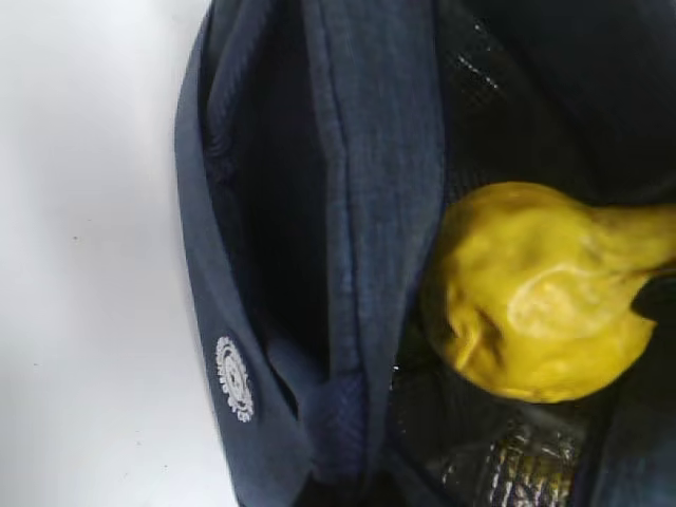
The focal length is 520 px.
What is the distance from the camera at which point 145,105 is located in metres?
0.288

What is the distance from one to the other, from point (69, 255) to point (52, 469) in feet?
0.330

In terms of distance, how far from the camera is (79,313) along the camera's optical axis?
0.848 ft

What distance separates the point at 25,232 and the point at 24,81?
8.3 centimetres

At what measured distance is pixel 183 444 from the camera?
253 millimetres

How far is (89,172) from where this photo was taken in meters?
0.275

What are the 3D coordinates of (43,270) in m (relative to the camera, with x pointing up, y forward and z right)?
(-0.017, 0.260, -0.146)

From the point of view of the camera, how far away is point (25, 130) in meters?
0.274

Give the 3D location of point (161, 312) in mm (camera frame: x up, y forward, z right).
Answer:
(-38, 265, -90)

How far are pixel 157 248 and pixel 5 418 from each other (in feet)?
0.337

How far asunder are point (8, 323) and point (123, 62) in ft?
0.489

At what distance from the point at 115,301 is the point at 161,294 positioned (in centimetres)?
2.2

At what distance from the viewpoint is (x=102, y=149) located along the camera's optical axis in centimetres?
27.9

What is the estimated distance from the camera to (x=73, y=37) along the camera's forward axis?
0.952 feet

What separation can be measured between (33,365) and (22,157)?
0.347ft

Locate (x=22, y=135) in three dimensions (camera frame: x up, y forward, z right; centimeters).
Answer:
(5.3, 27.3, -16.4)

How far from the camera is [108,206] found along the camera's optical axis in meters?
0.272

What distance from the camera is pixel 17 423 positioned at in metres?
0.243
